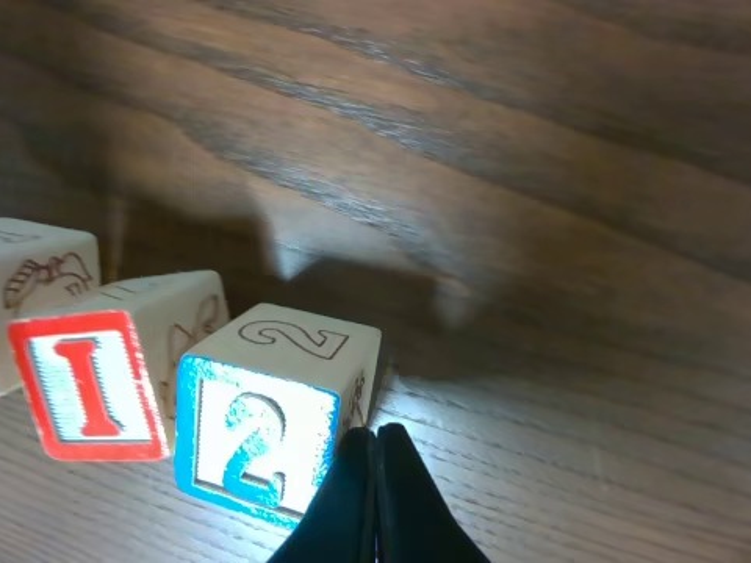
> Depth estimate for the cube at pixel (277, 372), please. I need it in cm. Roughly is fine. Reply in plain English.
It's 8 cm away.
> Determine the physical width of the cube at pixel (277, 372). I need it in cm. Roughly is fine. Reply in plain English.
My estimate is 3 cm.
